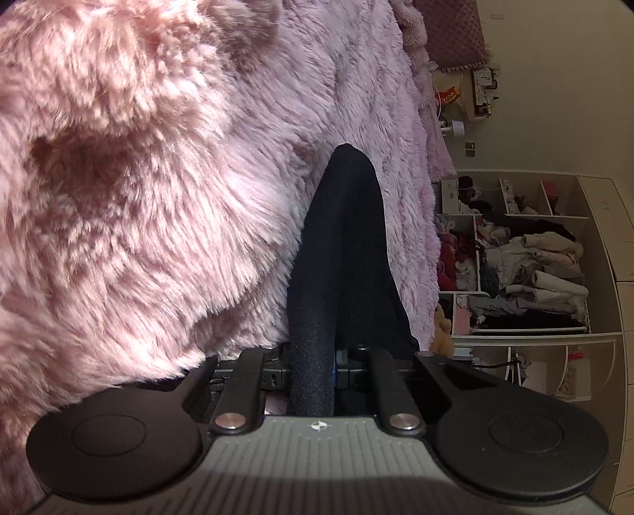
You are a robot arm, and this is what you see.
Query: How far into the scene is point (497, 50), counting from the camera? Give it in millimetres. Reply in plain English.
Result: In this image, the depth of point (497, 50) is roughly 1435 millimetres.
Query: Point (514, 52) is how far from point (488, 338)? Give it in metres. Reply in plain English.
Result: The actual distance between point (488, 338) and point (514, 52) is close to 2.130 metres.
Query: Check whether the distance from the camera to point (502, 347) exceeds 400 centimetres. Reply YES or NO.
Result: NO
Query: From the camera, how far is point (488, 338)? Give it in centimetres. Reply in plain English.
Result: The camera is separated from point (488, 338) by 176.4 centimetres.
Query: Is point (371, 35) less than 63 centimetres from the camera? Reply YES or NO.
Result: YES
